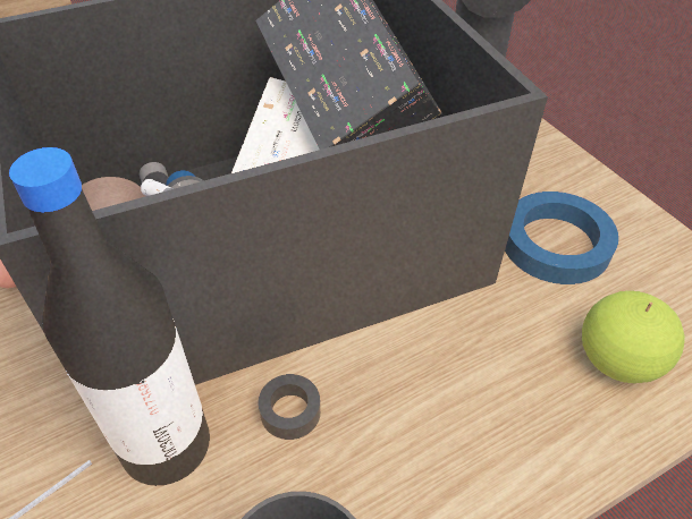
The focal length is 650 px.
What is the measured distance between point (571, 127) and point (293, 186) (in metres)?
2.086

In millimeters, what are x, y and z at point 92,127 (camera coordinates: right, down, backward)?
(-271, -141, -680)

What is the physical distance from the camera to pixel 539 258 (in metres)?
0.648

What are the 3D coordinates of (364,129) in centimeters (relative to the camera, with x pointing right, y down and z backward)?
(1.6, -11.0, -55.2)

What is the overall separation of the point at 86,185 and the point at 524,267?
16.84 inches

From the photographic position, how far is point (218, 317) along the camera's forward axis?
523 mm

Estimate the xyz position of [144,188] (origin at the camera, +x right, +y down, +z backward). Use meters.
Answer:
(-0.163, -0.057, -0.518)

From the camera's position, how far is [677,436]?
54.9 cm

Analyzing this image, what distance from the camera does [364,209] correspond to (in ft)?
1.643

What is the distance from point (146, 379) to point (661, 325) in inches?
15.93

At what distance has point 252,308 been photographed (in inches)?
20.94

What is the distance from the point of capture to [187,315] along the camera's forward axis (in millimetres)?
506

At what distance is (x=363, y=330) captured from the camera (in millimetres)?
618

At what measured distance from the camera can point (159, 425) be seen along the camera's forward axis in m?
0.450

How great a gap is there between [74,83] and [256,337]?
32.2 cm

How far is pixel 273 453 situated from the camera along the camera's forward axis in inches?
21.01
